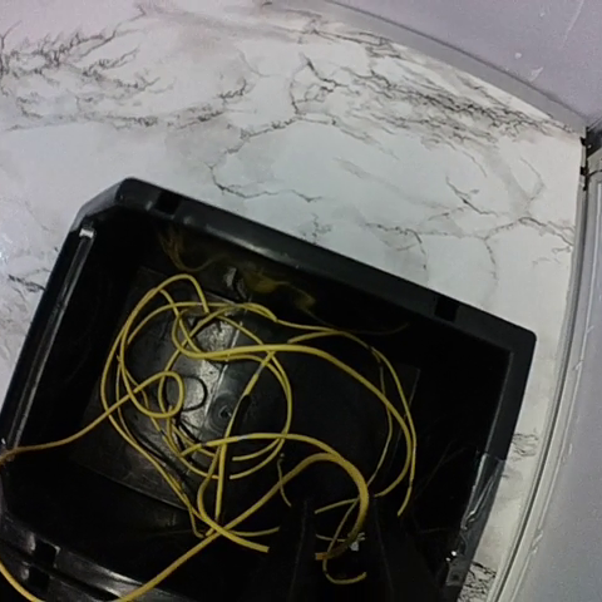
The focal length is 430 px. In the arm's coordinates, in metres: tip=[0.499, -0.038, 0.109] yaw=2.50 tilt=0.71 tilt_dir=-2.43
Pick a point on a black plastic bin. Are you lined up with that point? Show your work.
Black plastic bin: pixel (84, 523)
Spot straight below the gripper: (301, 465)
Offset right in the picture ~ -0.080 m
Offset up in the picture ~ -0.017 m
Picture right, in the arm's axes = (cos(yaw), sin(yaw)) = (cos(2.50), sin(2.50)) = (-0.801, 0.598)
Picture up, in the arm's axes = (-sin(yaw), cos(yaw)) = (-0.598, -0.801)
Move = offset right * picture right + offset up * picture up = -0.080 * (-0.801, 0.598) + (-0.017) * (-0.598, -0.801) = (0.074, -0.034) m
New position = tip + move = (0.499, -0.038) + (0.074, -0.034) = (0.573, -0.072) m
Distance to move = sqrt(0.074**2 + (-0.034)**2) = 0.081 m
Lined up (within 0.02 m)? 0.081 >= 0.02, so no
